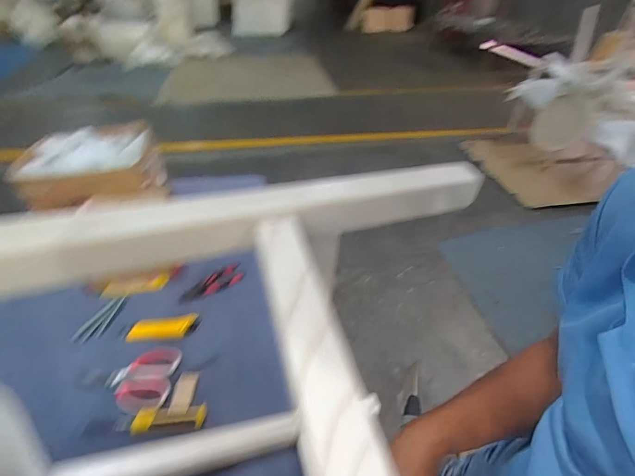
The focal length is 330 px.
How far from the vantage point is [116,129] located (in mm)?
1121

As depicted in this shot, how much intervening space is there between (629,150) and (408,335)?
196.0 centimetres

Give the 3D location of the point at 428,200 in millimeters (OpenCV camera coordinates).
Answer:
(97, -33, 292)

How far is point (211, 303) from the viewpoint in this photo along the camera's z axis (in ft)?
2.49

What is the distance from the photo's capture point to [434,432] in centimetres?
35.9

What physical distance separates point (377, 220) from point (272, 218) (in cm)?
9.4

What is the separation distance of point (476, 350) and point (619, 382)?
1.50 meters

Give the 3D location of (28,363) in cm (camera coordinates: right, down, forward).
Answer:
(-55.8, 24.1, 64.0)

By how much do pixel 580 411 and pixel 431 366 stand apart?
130.6 centimetres

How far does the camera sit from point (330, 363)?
0.17 m

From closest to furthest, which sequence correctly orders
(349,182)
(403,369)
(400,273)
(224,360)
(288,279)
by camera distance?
(288,279) < (349,182) < (224,360) < (403,369) < (400,273)

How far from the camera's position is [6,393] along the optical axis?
37.9 cm

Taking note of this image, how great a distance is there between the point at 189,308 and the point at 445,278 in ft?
4.82

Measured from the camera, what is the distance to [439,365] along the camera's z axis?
1451 millimetres

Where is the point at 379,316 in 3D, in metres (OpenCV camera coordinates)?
(0.296, 0.376, 1.592)

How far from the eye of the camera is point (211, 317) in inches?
29.30

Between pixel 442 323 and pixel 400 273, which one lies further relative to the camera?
pixel 400 273

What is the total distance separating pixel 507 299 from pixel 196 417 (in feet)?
5.66

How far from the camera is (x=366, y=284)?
73.76 inches

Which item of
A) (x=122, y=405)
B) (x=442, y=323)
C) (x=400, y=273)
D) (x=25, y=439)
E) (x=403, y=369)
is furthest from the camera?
(x=400, y=273)

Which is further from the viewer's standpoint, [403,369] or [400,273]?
[400,273]

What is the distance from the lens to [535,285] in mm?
1852

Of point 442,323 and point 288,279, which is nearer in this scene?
point 288,279
